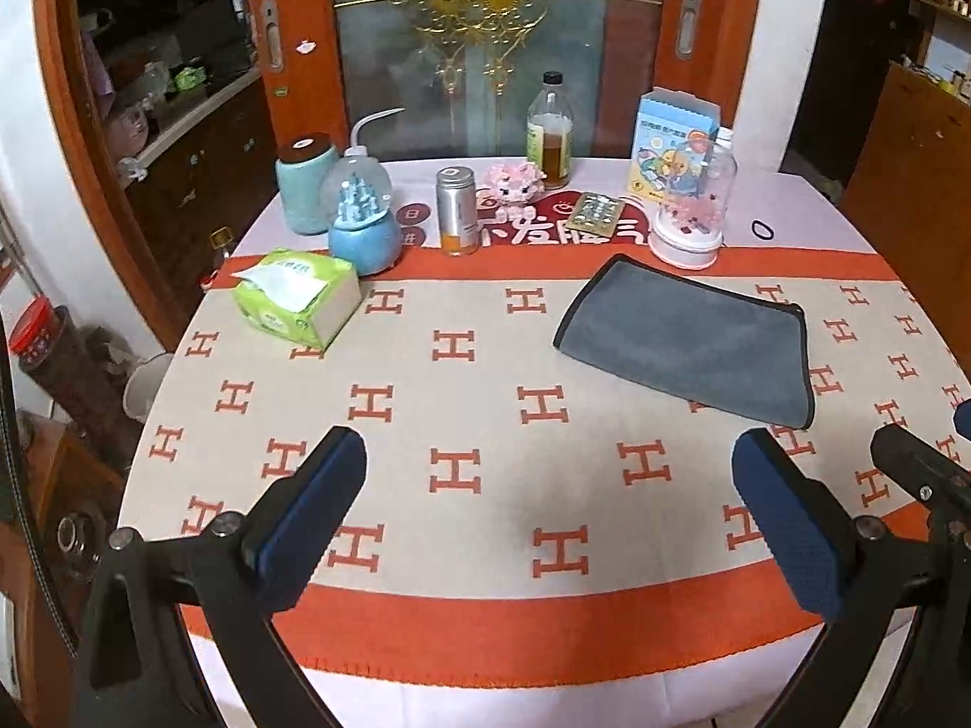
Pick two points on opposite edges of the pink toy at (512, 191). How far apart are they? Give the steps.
Real size ≈ 8.1 cm
Edges: (490, 195), (543, 188)
Size in the image = √((543 − 490)² + (195 − 188)²) = 53 px
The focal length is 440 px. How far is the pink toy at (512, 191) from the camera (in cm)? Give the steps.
Depth = focal length × real size ÷ size in the image = 440 × 8.1 ÷ 53 = 67.2 cm
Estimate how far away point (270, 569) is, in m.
0.061
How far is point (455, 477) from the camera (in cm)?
36.3
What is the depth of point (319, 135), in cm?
57.2
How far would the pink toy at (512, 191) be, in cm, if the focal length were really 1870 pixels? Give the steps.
Depth = focal length × real size ÷ size in the image = 1870 × 8.1 ÷ 53 = 285.8 cm
